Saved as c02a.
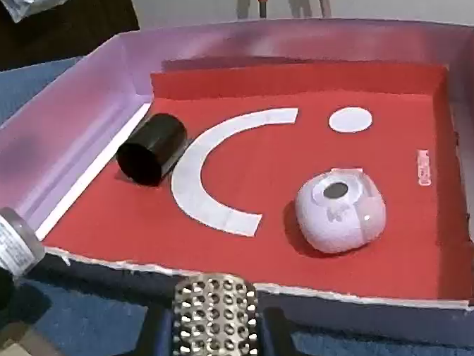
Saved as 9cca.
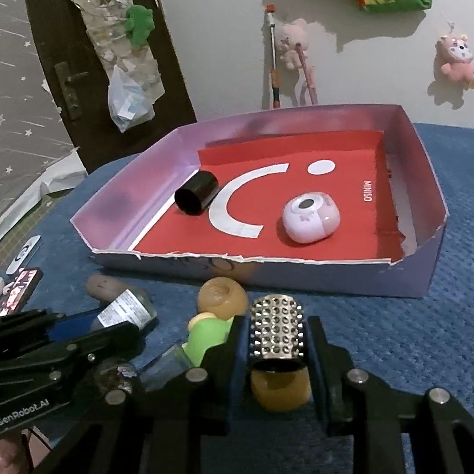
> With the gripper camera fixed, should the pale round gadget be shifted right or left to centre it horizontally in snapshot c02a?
Left.
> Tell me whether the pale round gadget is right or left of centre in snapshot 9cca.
Right.
